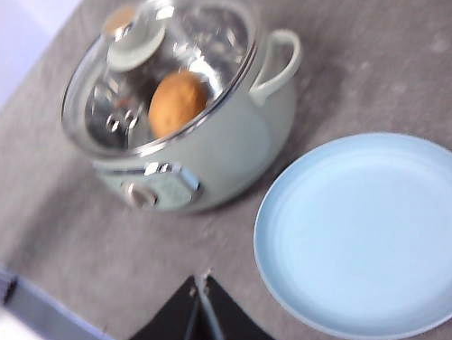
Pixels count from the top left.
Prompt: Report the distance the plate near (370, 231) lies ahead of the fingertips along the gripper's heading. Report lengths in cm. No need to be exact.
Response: 23

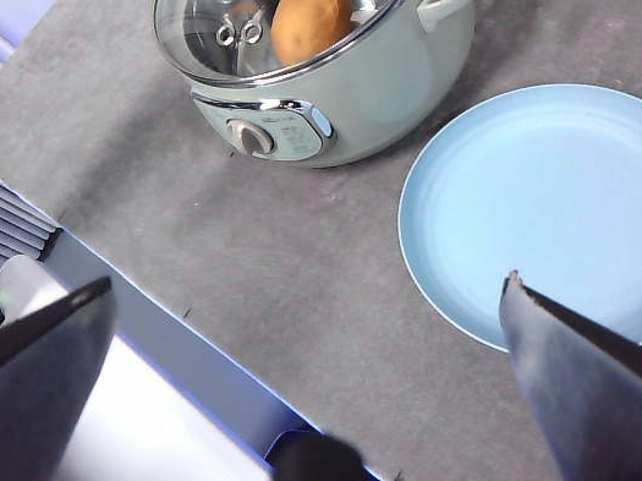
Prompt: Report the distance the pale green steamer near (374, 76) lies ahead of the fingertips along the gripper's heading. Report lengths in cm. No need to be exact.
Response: 27

